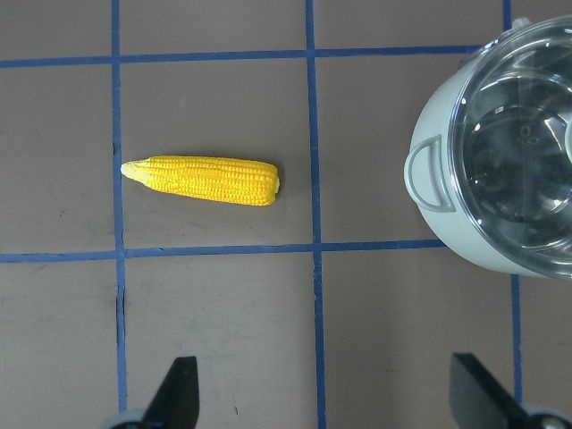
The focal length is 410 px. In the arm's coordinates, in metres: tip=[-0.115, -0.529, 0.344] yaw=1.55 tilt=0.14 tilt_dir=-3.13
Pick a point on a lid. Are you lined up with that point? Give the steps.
Lid: at (511, 120)
Spot straight below the gripper: (300, 271)
Error right in the picture ≈ 0.233 m
Error up in the picture ≈ 0.171 m
Picture right, in the arm's axes = (cos(yaw), sin(yaw)) = (cos(1.55), sin(1.55)) = (0.021, 1.000)
Picture up, in the arm's axes = (-sin(yaw), cos(yaw)) = (-1.000, 0.021)
Move = error right × picture right + error up × picture up = 0.233 × (0.021, 1.000) + 0.171 × (-1.000, 0.021) = (-0.166, 0.237) m
Goal = tip + move = (-0.115, -0.529) + (-0.166, 0.237) = (-0.281, -0.292) m
Length of the move = √((-0.166)² + 0.237²) = 0.289 m
Lined up (within 0.02 m)? 0.289 ≥ 0.02, so no
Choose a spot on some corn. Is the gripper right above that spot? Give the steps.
Corn: at (247, 182)
Spot straight below the gripper: (300, 271)
Error right in the picture ≈ -0.059 m
Error up in the picture ≈ 0.104 m
Picture right, in the arm's axes = (cos(yaw), sin(yaw)) = (cos(1.55), sin(1.55)) = (0.021, 1.000)
Picture up, in the arm's axes = (-sin(yaw), cos(yaw)) = (-1.000, 0.021)
Move = error right × picture right + error up × picture up = -0.059 × (0.021, 1.000) + 0.104 × (-1.000, 0.021) = (-0.105, -0.057) m
Goal = tip + move = (-0.115, -0.529) + (-0.105, -0.057) = (-0.220, -0.586) m
Length of the move = √((-0.105)² + (-0.057)²) = 0.119 m
Lined up (within 0.02 m)? 0.119 ≥ 0.02, so no
